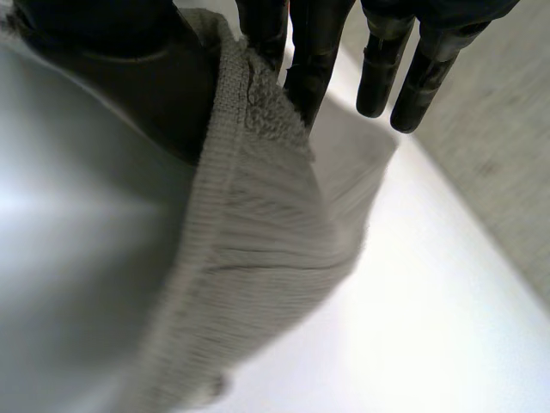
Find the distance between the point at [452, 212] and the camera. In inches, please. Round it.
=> approximately 23 inches
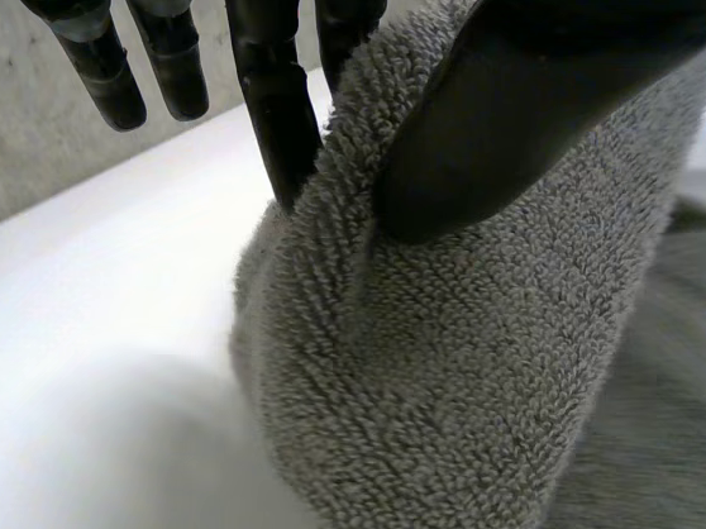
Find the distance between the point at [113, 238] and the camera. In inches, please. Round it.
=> approximately 17 inches
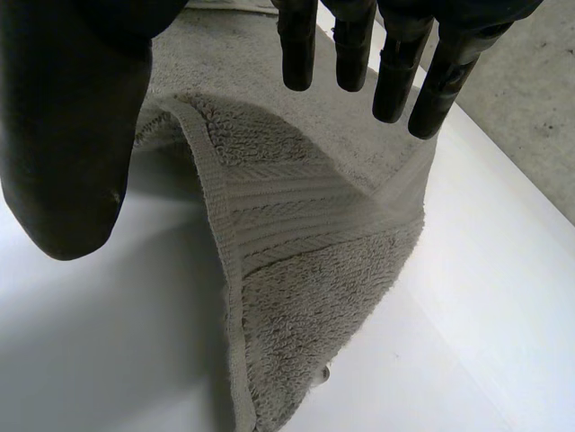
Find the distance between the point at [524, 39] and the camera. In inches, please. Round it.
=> approximately 23 inches
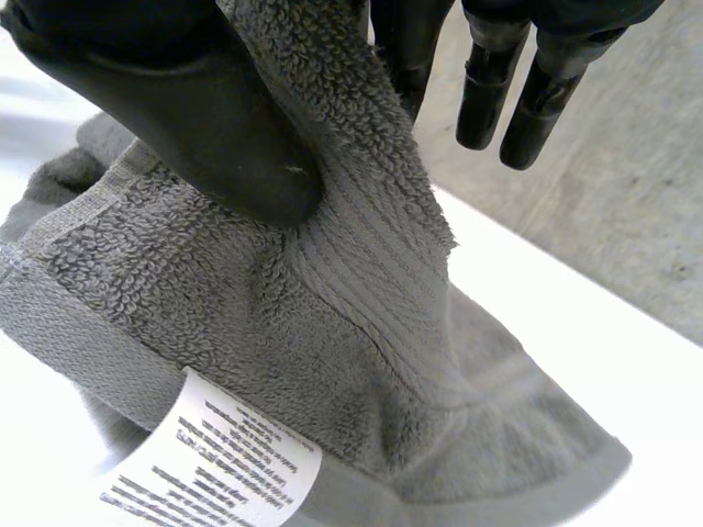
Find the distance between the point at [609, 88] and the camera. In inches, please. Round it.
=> approximately 24 inches
